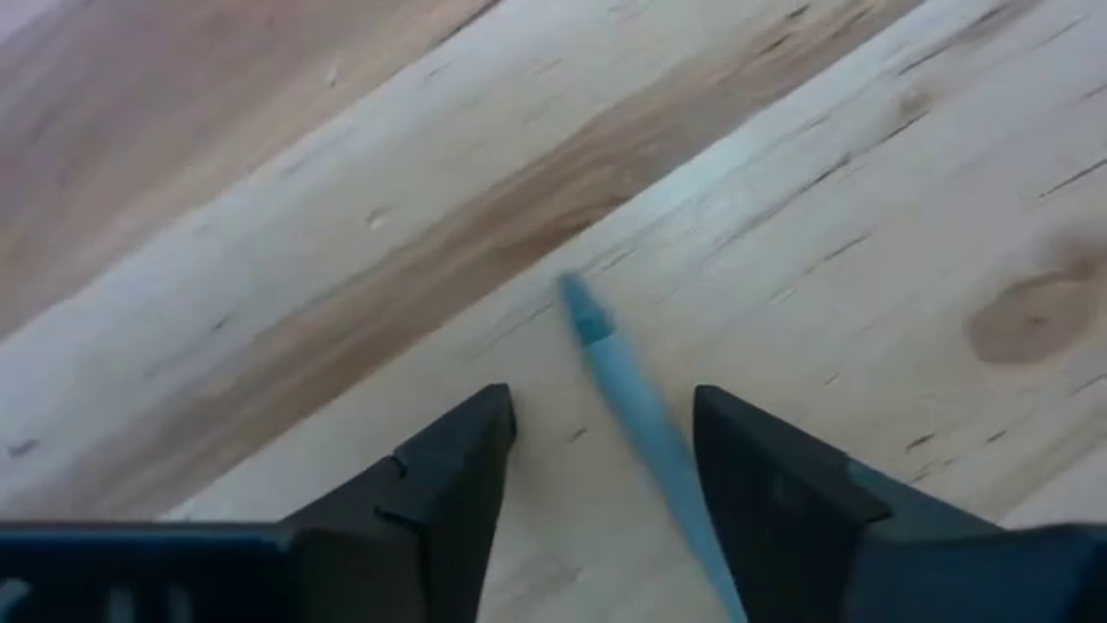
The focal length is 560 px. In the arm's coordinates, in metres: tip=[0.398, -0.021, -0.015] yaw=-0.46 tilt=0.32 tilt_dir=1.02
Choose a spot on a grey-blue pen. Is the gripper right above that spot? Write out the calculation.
Grey-blue pen: pixel (627, 402)
Where the gripper would land: (609, 414)
Offset right in the picture ≈ 0.002 m
Offset up in the picture ≈ 0.002 m
Picture right, in the arm's axes = (cos(yaw), sin(yaw)) = (cos(-0.46), sin(-0.46)) = (0.896, -0.444)
Picture up, in the arm's axes = (-sin(yaw), cos(yaw)) = (0.444, 0.896)
Move = offset right × picture right + offset up × picture up = 0.002 × (0.896, -0.444) + 0.002 × (0.444, 0.896) = (0.003, 0.001) m
New position = tip + move = (0.398, -0.021) + (0.003, 0.001) = (0.401, -0.020) m
Distance to move = √(0.003² + 0.001²) = 0.003 m
Lined up (within 0.02 m)? 0.003 < 0.02, so yes
